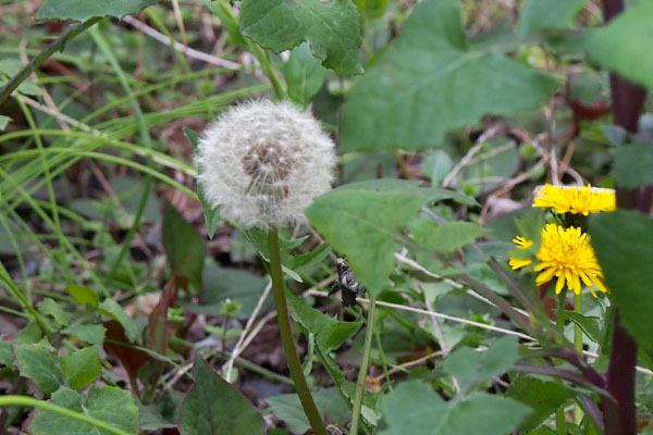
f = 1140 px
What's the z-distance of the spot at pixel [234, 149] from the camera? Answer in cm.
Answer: About 41.8 cm.
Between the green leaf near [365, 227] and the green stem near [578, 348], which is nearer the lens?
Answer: The green leaf.
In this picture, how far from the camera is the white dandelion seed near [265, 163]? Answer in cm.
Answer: About 41.2 cm.
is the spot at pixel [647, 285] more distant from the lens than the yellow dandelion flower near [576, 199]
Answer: No.
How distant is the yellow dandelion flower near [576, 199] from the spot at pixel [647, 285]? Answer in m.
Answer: About 0.093 m.
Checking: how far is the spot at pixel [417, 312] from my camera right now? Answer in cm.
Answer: About 57.3 cm.
